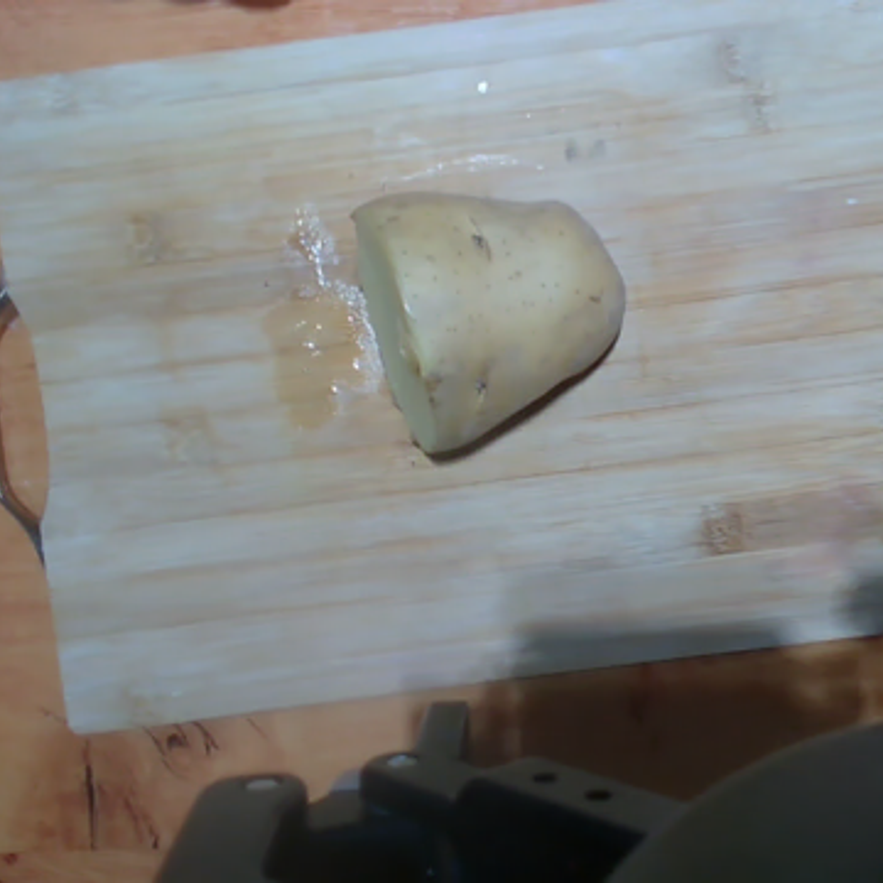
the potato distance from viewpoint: 0.352 meters
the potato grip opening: 0.082 meters
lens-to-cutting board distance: 0.412 meters
